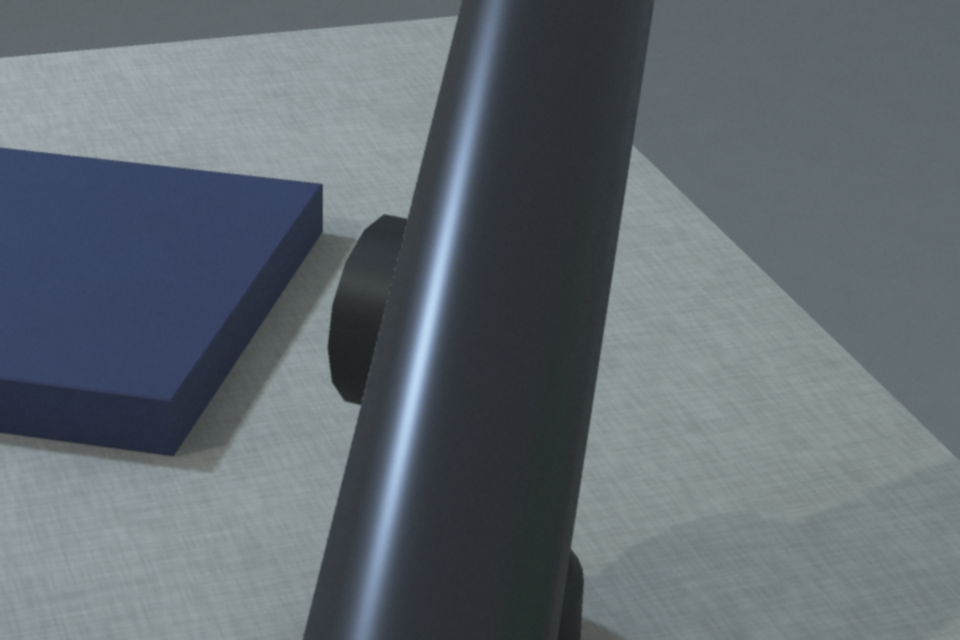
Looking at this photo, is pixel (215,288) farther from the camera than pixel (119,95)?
No.

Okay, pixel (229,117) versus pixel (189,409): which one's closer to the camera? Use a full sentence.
Of pixel (229,117) and pixel (189,409), nearest the camera position is pixel (189,409).

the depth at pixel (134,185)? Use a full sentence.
Along the camera's viewing axis, pixel (134,185) is 1.09m out.

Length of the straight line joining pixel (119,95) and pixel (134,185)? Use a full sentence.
The straight-line distance between pixel (119,95) and pixel (134,185) is 0.18m.

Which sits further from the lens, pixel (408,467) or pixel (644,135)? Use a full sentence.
Depth comparison of pixel (644,135) and pixel (408,467): the farther is pixel (644,135).

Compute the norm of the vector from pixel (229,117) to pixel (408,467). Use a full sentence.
distance from pixel (229,117) to pixel (408,467) is roughly 0.80m

